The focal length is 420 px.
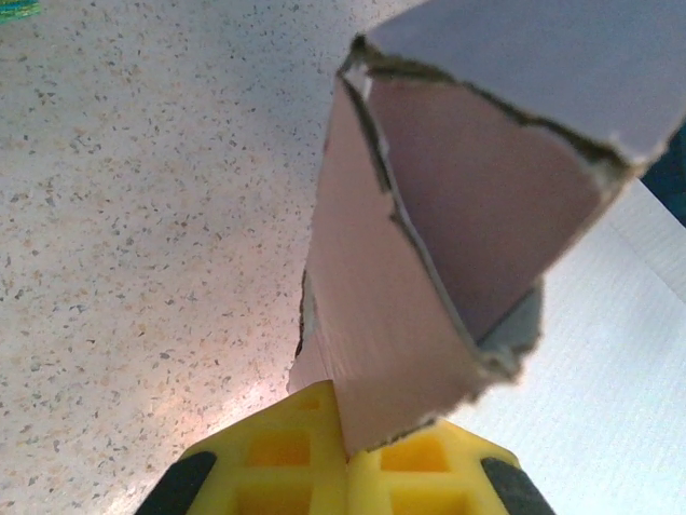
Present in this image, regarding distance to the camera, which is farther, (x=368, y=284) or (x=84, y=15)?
(x=84, y=15)

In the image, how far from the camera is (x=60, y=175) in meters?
0.18

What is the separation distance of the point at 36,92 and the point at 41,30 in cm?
2.8

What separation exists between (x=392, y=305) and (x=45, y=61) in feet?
0.66

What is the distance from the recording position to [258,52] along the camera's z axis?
0.26 meters

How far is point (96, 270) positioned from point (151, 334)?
0.129 ft

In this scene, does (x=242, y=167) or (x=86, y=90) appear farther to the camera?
(x=242, y=167)

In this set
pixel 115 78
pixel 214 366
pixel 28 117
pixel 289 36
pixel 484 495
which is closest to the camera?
pixel 484 495

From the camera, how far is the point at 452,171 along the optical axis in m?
0.06

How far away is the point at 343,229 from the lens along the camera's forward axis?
7.2 centimetres

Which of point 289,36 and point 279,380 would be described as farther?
point 289,36

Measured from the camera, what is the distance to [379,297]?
0.213ft

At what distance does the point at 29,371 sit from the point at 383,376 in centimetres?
16.9

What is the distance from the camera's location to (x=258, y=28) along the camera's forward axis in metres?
0.27

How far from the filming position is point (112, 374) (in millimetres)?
189

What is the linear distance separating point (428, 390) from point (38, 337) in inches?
6.99

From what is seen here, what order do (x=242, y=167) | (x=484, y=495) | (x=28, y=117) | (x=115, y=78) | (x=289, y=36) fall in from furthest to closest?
(x=289, y=36)
(x=242, y=167)
(x=115, y=78)
(x=28, y=117)
(x=484, y=495)

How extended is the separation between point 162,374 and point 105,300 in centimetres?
4.5

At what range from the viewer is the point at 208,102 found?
23.5cm

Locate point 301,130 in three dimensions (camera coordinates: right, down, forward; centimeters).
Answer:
(-2.8, -8.7, 28.5)

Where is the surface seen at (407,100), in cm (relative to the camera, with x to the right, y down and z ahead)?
(0.9, -2.3, 6.0)

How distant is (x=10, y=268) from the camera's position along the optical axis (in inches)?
6.49

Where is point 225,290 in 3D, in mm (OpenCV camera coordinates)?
(-65, 19, 234)
